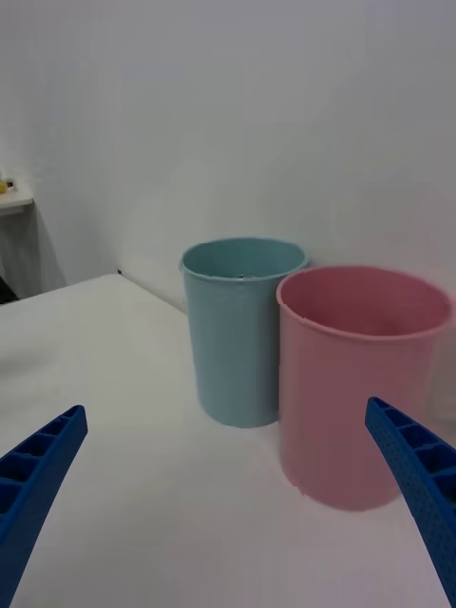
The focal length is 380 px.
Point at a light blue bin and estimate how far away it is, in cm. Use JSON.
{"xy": [242, 332], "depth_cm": 44.0}
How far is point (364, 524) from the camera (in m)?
0.383
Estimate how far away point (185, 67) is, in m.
0.593
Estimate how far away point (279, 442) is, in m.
0.452
